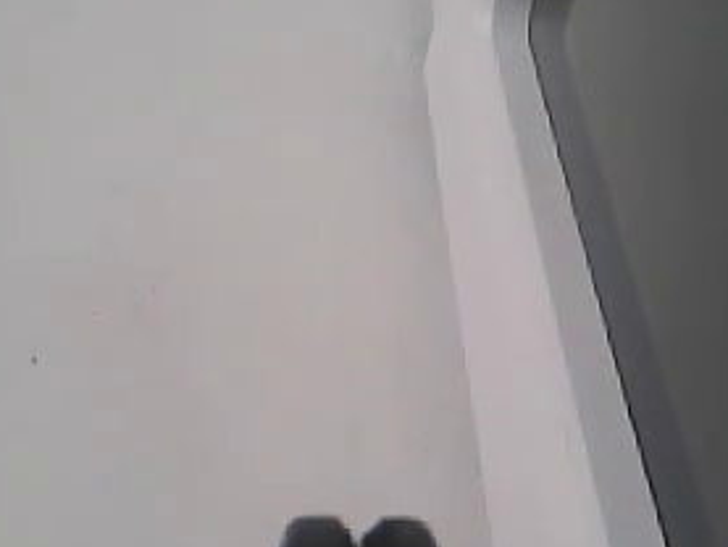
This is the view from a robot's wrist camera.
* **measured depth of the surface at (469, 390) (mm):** 341
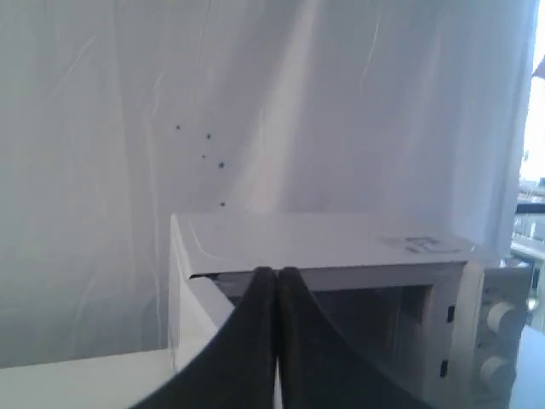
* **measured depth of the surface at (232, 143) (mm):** 760
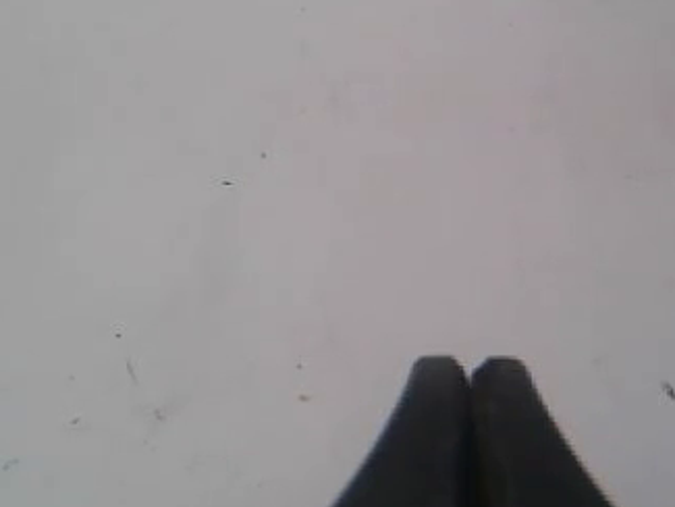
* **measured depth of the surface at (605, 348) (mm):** 259
